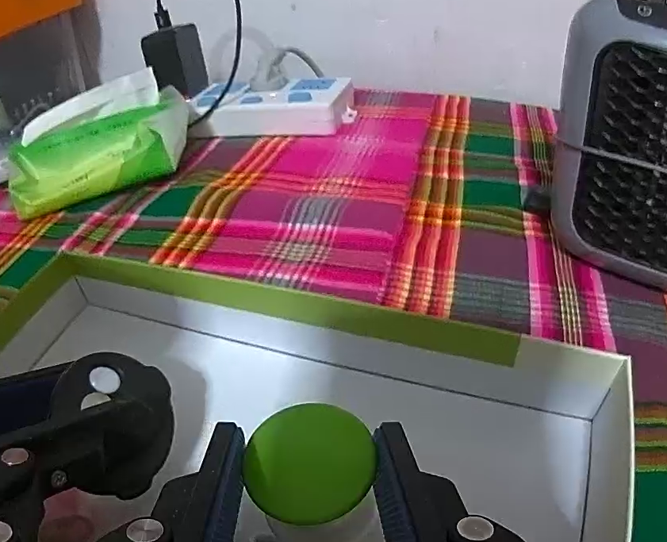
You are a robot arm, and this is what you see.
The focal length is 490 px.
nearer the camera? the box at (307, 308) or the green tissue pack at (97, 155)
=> The box
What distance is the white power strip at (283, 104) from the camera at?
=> About 362 mm
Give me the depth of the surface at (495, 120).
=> About 377 mm
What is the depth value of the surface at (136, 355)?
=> About 198 mm
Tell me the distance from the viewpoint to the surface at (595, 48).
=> About 167 mm
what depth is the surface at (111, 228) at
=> About 289 mm
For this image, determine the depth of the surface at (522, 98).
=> About 426 mm
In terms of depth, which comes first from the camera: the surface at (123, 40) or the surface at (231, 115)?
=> The surface at (231, 115)
